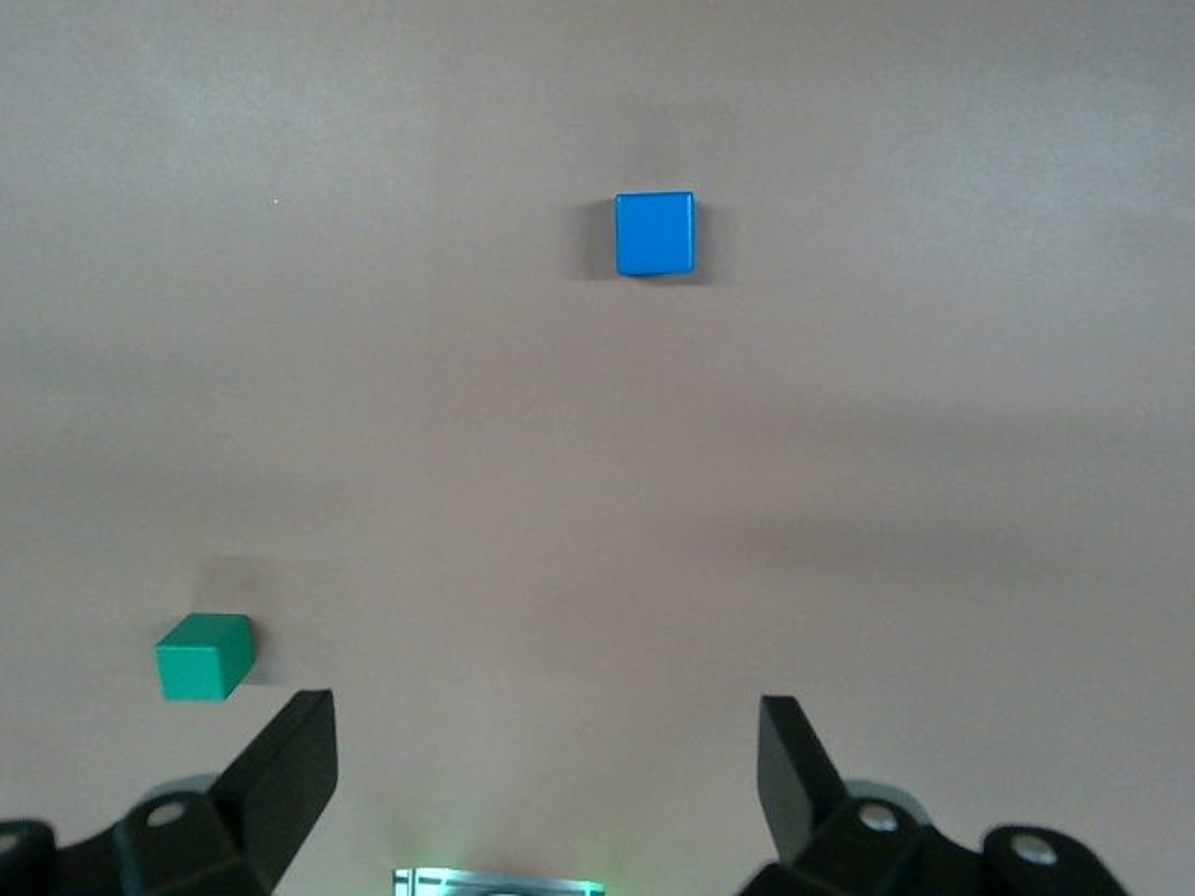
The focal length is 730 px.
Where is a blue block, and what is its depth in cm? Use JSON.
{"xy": [654, 232], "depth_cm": 45.4}
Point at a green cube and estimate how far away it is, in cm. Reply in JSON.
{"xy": [202, 658], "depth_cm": 54.9}
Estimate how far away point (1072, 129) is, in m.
0.483
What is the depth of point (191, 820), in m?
0.106
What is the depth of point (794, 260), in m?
0.509
